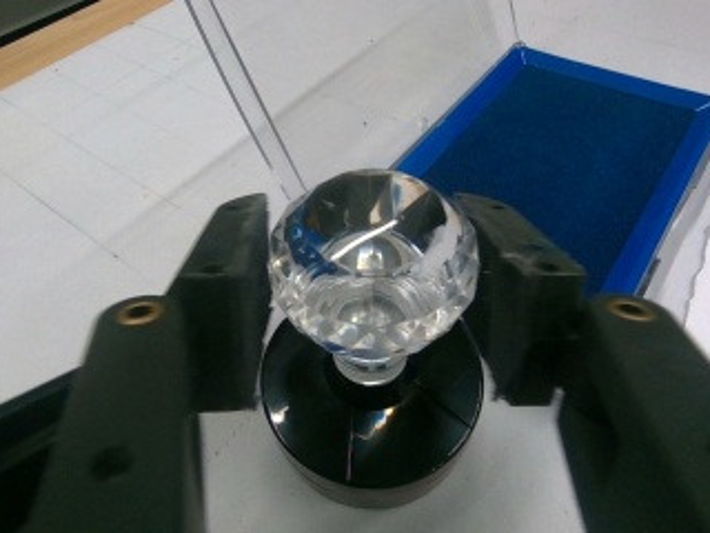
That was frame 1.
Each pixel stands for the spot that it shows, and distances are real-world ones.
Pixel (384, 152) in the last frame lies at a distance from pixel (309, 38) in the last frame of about 10.6 centimetres.
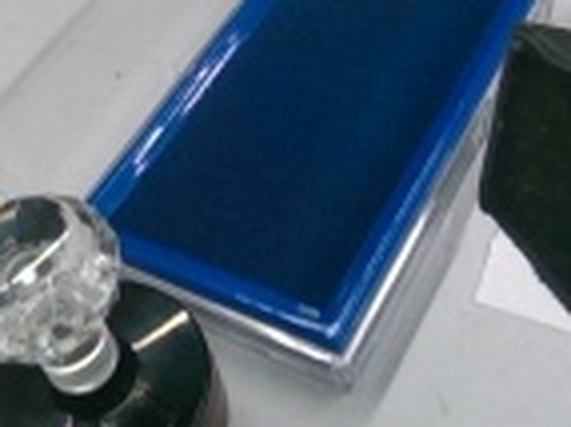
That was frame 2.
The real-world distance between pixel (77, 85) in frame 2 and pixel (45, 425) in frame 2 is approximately 11.3 centimetres.
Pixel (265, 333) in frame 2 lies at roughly 20.8 centimetres from the camera.
